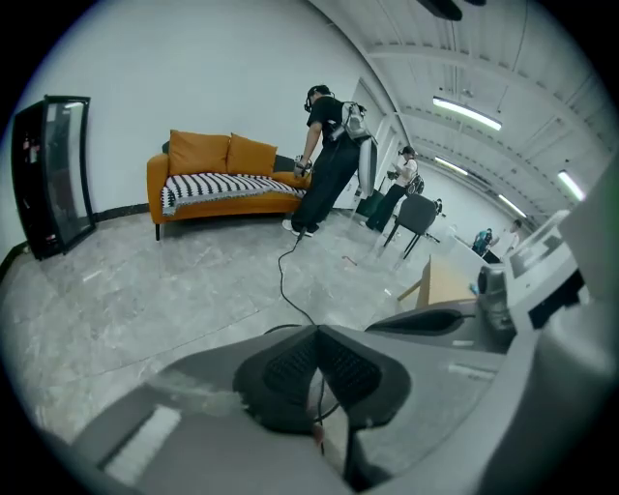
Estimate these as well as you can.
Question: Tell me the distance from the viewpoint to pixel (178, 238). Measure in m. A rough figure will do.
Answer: roughly 0.80 metres

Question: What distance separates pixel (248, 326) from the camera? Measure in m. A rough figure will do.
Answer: roughly 0.55 metres

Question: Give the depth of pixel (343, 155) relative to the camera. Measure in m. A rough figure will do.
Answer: roughly 0.96 metres

